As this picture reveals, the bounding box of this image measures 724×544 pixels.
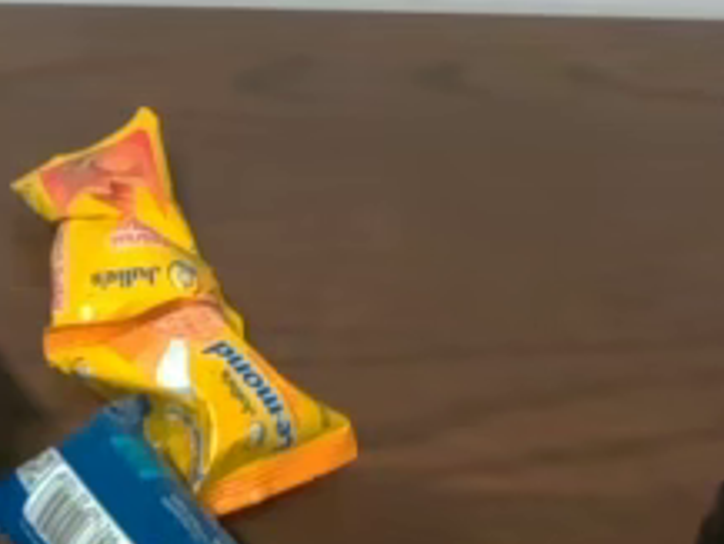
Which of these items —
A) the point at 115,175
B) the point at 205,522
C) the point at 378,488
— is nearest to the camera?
the point at 205,522

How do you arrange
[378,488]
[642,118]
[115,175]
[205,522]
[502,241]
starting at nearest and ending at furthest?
[205,522]
[378,488]
[115,175]
[502,241]
[642,118]

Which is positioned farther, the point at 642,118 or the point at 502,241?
the point at 642,118

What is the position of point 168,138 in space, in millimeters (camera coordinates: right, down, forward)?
(-87, -60, 480)

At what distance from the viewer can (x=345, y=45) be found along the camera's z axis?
575 mm

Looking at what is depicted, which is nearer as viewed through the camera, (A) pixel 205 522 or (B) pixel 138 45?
(A) pixel 205 522

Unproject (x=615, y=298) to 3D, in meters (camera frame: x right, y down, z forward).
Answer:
(0.089, 0.008, 0.418)

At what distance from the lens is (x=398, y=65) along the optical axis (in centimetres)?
56.1

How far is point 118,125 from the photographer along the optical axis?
0.487 metres

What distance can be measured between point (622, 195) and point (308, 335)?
0.548ft

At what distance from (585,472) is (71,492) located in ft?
0.523

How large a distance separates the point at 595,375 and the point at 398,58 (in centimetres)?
24.3

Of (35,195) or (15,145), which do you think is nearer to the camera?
(35,195)

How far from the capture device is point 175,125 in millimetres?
492

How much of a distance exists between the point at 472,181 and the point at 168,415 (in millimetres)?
216

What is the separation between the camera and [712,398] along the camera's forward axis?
1.246 feet

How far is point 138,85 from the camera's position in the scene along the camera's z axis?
52.0 centimetres

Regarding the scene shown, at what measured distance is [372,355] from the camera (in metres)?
0.377

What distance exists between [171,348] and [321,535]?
0.218ft

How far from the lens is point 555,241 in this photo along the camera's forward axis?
445 millimetres

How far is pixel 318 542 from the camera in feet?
1.022

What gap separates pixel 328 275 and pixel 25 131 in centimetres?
16.6

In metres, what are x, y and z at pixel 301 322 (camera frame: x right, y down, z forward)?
(-0.022, 0.017, 0.387)
